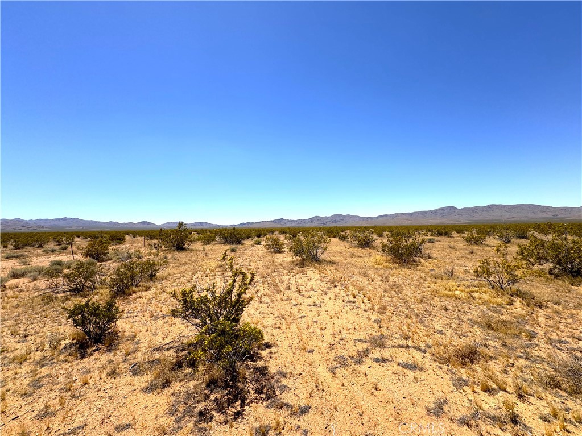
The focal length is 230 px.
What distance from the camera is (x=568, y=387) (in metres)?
4.58

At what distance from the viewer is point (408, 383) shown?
197 inches

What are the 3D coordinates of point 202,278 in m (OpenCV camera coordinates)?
(-4.98, 3.44, 13.02)

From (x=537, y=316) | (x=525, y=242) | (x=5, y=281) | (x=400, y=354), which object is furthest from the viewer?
(x=525, y=242)

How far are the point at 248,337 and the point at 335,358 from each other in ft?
7.57

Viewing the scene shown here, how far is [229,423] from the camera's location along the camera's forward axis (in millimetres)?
4199

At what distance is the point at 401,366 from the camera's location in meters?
5.54

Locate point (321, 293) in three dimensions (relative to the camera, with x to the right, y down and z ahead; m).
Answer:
(1.42, 3.53, 10.84)

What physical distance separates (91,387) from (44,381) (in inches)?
50.5

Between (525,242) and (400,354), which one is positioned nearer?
(400,354)

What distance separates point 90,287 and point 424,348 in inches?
562

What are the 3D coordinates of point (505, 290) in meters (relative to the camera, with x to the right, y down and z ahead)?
(9.36, 3.15, 10.05)

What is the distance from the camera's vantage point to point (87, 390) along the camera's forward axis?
5094 millimetres

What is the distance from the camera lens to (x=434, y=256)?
19.0 metres

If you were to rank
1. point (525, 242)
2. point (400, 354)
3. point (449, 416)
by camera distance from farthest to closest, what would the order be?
point (525, 242) > point (400, 354) > point (449, 416)

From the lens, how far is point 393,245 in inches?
666

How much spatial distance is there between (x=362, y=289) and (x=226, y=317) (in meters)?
7.09

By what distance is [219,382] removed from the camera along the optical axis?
5215 mm

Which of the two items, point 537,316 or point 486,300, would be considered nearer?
point 537,316

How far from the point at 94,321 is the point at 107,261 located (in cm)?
1475

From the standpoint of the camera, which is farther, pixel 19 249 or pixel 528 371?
pixel 19 249

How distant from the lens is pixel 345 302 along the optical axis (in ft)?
31.6

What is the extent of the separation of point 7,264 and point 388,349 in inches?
1078
